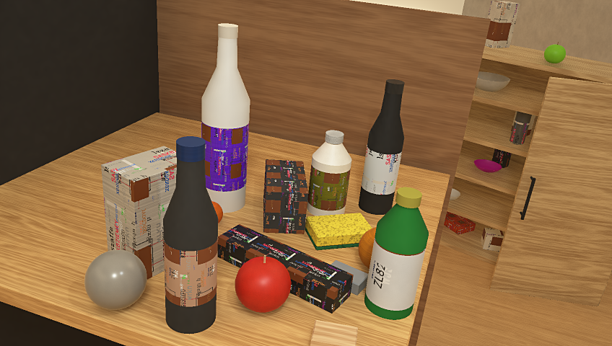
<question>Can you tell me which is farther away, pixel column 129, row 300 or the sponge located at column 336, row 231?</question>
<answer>The sponge located at column 336, row 231 lies farther out.</answer>
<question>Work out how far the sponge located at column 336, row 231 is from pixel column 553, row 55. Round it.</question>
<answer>roughly 1.38 m</answer>
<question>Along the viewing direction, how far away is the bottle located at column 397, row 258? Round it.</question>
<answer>It's 0.64 m away.</answer>
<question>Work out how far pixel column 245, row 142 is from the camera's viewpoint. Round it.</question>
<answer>I'd estimate 0.86 m.</answer>
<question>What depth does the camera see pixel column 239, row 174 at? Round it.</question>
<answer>Pixel column 239, row 174 sits about 0.87 m away.</answer>
